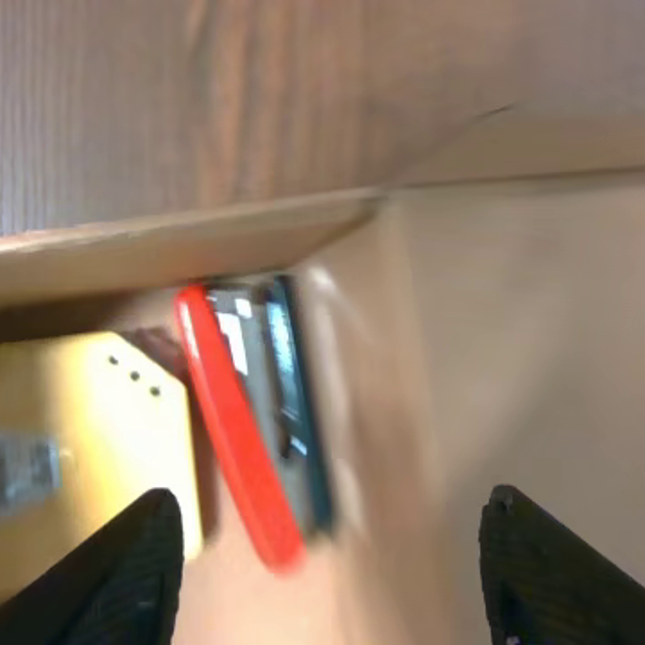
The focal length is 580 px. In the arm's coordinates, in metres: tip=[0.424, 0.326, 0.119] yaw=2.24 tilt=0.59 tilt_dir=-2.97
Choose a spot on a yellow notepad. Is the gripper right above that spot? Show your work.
Yellow notepad: pixel (54, 414)
Spot straight below the gripper: (230, 446)
Error right in the picture ~ -0.056 m
Error up in the picture ~ 0.011 m
Picture right, in the arm's axes = (cos(yaw), sin(yaw)) = (cos(2.24), sin(2.24)) = (-0.620, 0.784)
Picture up, in the arm's axes = (-sin(yaw), cos(yaw)) = (-0.784, -0.620)
Move = error right * picture right + error up * picture up = -0.056 * (-0.620, 0.784) + 0.011 * (-0.784, -0.620) = (0.026, -0.051) m
New position = tip + move = (0.424, 0.326) + (0.026, -0.051) = (0.450, 0.275) m
Length of the move = sqrt(0.026**2 + (-0.051)**2) = 0.057 m
Lined up (within 0.02 m)? 0.057 >= 0.02, so no
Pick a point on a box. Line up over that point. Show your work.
Box: pixel (595, 301)
Spot straight below the gripper: (230, 446)
Error right in the picture ~ 0.164 m
Error up in the picture ~ 0.057 m
Picture right, in the arm's axes = (cos(yaw), sin(yaw)) = (cos(2.24), sin(2.24)) = (-0.620, 0.784)
Picture up, in the arm's axes = (-sin(yaw), cos(yaw)) = (-0.784, -0.620)
Move = error right * picture right + error up * picture up = 0.164 * (-0.620, 0.784) + 0.057 * (-0.784, -0.620) = (-0.146, 0.093) m
New position = tip + move = (0.424, 0.326) + (-0.146, 0.093) = (0.278, 0.419) m
Length of the move = sqrt((-0.146)**2 + 0.093**2) = 0.173 m
Lined up before the move (within 0.02 m)? 0.173 >= 0.02, so no
